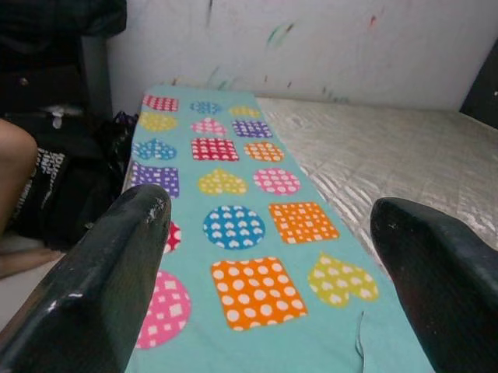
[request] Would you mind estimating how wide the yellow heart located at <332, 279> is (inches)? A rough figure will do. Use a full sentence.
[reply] Edge to edge, the yellow heart located at <332, 279> spans 5 inches.
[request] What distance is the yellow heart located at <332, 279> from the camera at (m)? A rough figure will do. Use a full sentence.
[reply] Seen from the camera, the yellow heart located at <332, 279> lies at a depth of 0.58 meters.
